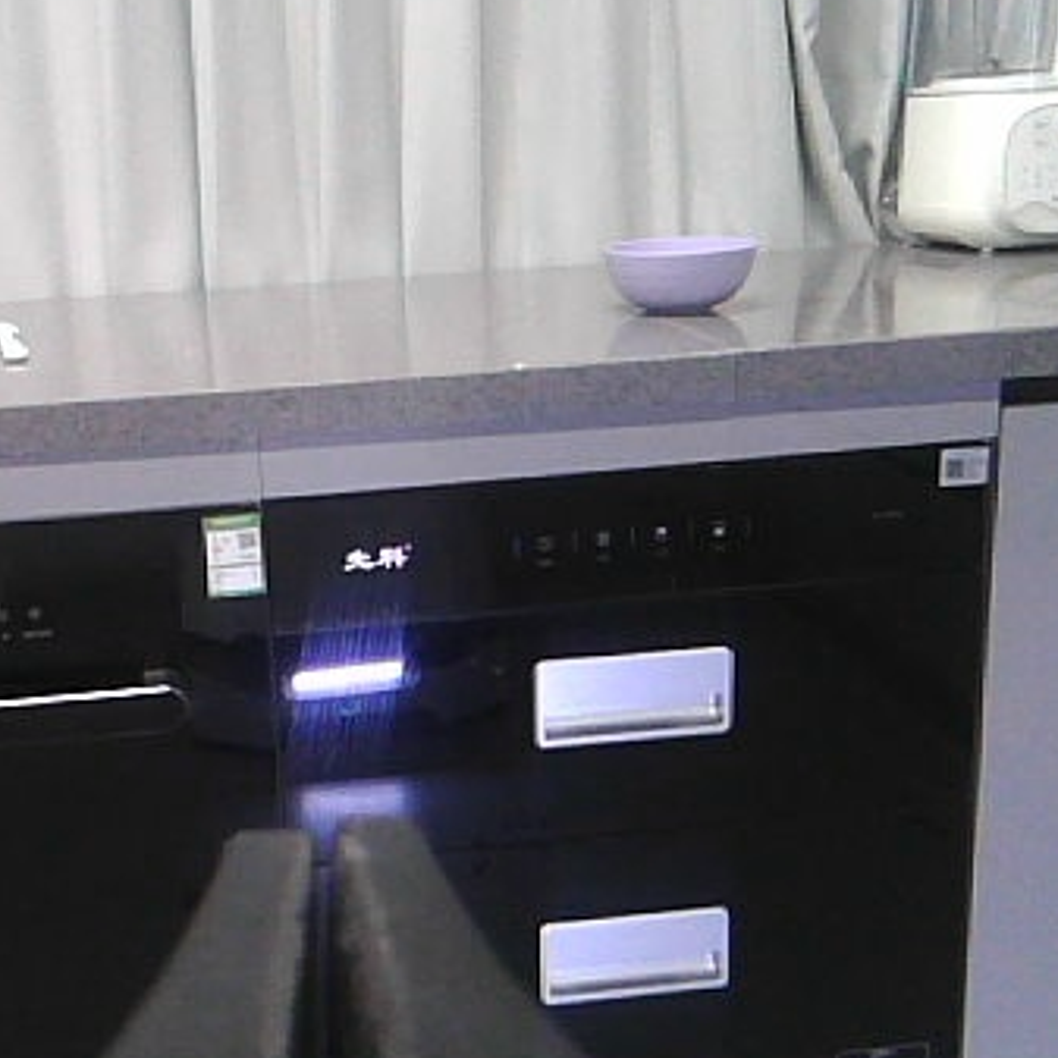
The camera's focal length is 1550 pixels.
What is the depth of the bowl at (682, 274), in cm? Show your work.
Real size ≈ 11.4 cm
Edges: (610, 274), (745, 274)
Apparent size = 745 − 610 = 135 px
Depth = focal length × real size ÷ apparent size = 1550 × 11.4 ÷ 135 = 130.9 cm
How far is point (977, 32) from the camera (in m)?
1.72
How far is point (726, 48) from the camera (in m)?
1.77
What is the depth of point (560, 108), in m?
1.77
